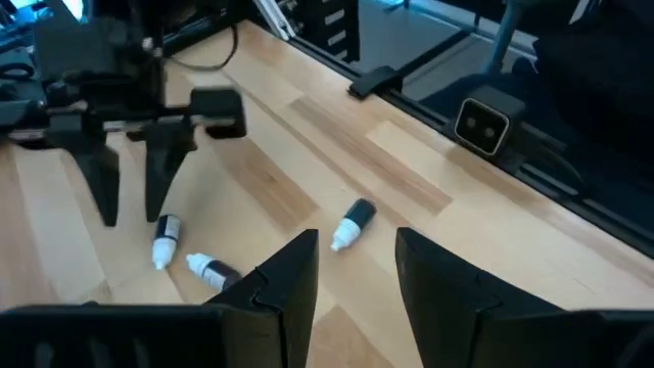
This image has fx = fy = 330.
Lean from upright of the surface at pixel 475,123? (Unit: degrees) 7
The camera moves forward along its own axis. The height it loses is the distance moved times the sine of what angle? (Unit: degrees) 52
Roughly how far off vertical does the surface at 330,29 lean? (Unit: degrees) 3
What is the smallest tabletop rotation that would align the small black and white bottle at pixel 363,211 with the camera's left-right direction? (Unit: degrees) 55
